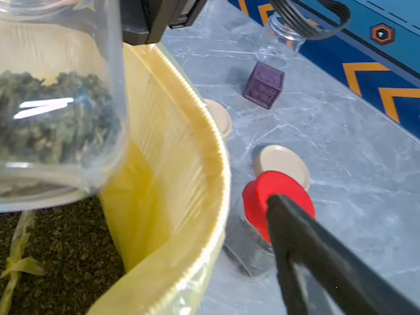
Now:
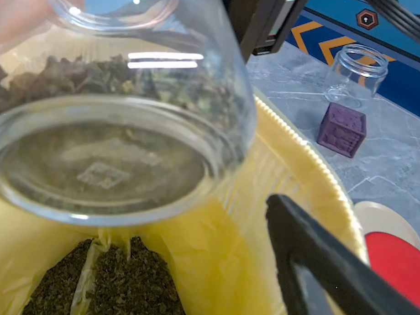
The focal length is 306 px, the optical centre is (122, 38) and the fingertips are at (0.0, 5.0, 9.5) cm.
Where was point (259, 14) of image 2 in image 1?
[169, 1]
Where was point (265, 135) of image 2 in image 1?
[175, 97]
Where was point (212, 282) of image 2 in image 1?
[133, 216]
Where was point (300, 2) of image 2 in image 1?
out of view
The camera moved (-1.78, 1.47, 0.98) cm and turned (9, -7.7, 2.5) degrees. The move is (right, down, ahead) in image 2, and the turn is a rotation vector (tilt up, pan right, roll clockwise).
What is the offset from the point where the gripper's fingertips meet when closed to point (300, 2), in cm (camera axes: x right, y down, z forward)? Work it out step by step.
In image 1: out of view, so can't triangulate
Estimated depth ~ 14.1 cm
Right of the camera = (x - centre x) * depth / focal length = (300 - 122) * 14.1 / 306 = 8.2 cm
Down from the camera = (y - centre y) * depth / focal length = (2 - 38) * 14.1 / 306 = -1.7 cm
Offset = (right, down, depth) - fingertips = (8.2, -1.7, 14.1) - (0.0, 5.0, 9.5) = (8.2, -6.7, 4.6) cm
If I closed now, would that point be between the fingertips? no
